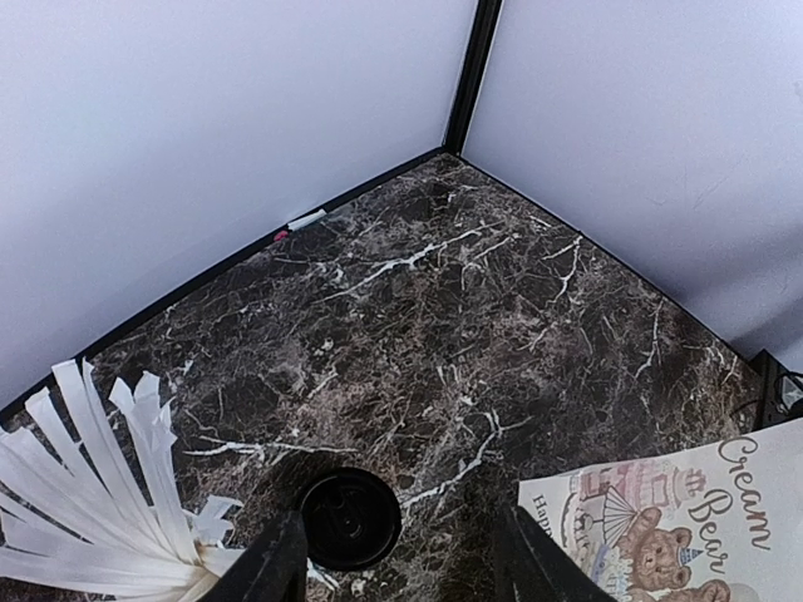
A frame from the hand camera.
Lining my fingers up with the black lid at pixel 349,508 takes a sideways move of 0.04 m to the left.
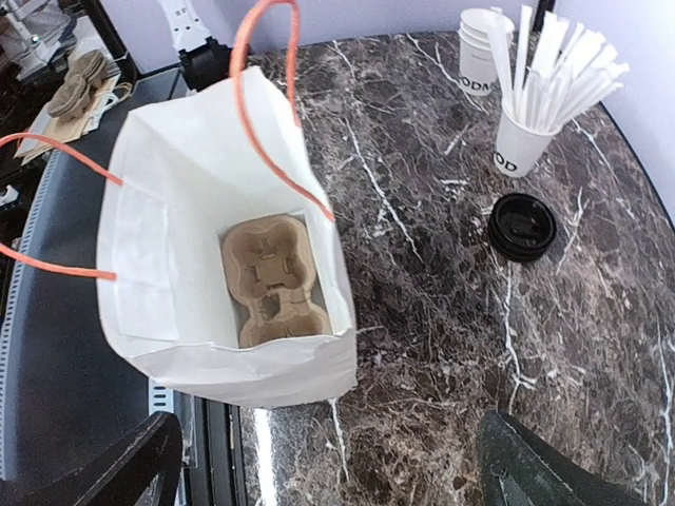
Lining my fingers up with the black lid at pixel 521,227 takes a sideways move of 0.25 m to the right.
